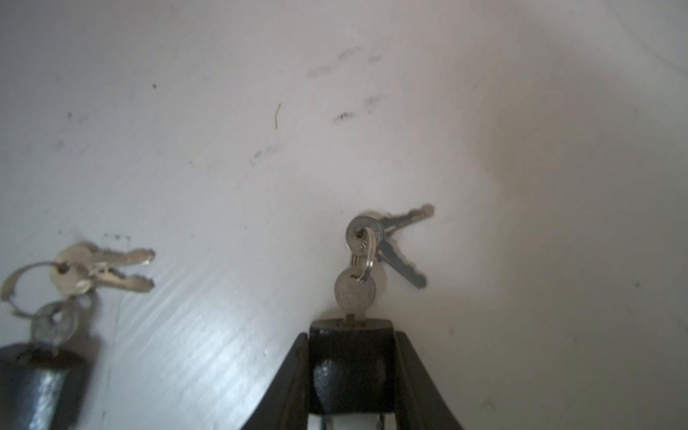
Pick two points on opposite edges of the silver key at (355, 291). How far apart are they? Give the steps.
True size ≈ 1.7 cm
Edges: (335, 281), (373, 301)
Size in the image = √((373 - 335)² + (301 - 281)²) = 43 px
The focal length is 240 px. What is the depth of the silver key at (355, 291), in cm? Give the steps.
Distance from the camera = focal length · true size / size in the image = 240 · 1.7 / 43 = 9.5 cm
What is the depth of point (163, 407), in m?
0.097
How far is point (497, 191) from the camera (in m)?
0.109
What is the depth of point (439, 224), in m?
0.107
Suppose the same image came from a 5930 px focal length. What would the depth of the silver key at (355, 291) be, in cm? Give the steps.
Distance from the camera = focal length · true size / size in the image = 5930 · 1.7 / 43 = 234.4 cm
